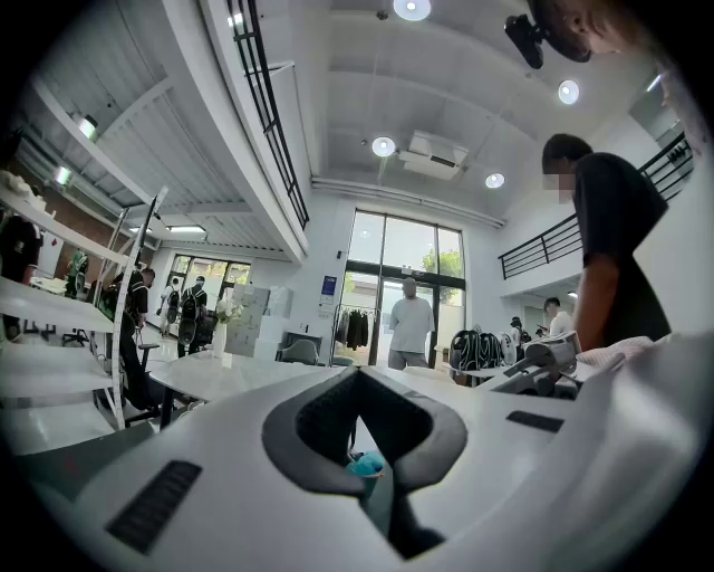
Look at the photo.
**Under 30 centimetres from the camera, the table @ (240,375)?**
no

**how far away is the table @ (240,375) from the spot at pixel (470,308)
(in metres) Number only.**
5.007

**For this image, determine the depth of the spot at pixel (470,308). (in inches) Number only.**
160.6

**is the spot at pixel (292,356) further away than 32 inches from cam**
yes

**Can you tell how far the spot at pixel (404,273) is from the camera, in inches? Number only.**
171.3

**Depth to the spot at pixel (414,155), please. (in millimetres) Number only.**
3341

